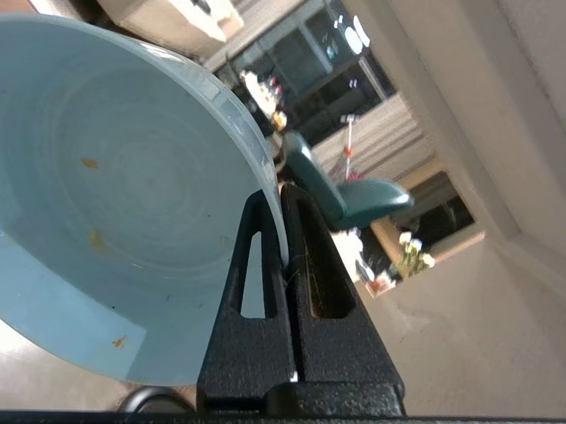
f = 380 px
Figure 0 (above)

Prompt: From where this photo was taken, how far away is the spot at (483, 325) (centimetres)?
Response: 54.0 cm.

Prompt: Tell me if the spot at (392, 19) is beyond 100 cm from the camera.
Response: Nope.

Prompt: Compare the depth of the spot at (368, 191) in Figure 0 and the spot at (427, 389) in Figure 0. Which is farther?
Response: The spot at (368, 191) in Figure 0.

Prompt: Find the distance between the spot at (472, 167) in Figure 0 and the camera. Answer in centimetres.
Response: 54.5 cm.

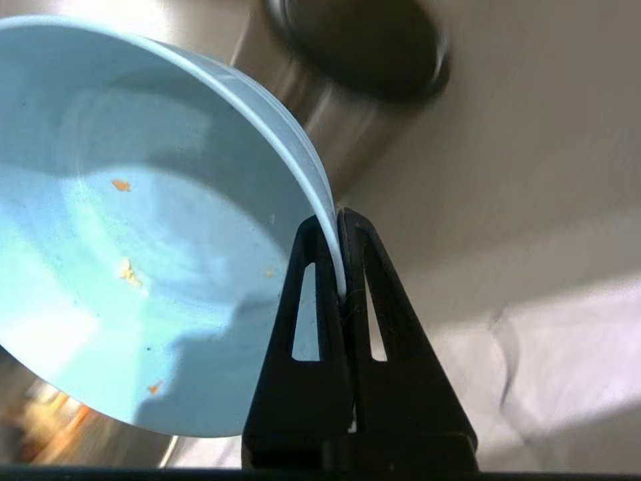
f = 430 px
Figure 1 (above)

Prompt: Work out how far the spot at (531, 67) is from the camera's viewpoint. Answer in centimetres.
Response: 38.1 cm.

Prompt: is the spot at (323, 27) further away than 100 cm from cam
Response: Nope.

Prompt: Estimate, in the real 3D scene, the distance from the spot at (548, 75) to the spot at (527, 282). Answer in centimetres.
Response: 17.8 cm.

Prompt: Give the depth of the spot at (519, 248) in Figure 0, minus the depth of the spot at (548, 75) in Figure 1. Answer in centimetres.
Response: 19.4 cm.

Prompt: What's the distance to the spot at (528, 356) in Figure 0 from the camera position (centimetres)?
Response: 48.0 cm.

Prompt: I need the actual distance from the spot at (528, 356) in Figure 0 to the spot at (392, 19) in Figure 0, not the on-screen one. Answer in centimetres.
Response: 44.2 cm.

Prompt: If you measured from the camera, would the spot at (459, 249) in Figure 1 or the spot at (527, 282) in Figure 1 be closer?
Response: The spot at (527, 282) in Figure 1.

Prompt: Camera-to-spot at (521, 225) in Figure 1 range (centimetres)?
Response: 39.4 cm.

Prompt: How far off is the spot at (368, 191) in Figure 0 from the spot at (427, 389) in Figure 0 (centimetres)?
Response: 106.6 cm.

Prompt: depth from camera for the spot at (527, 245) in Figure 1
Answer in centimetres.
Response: 39.1 cm.

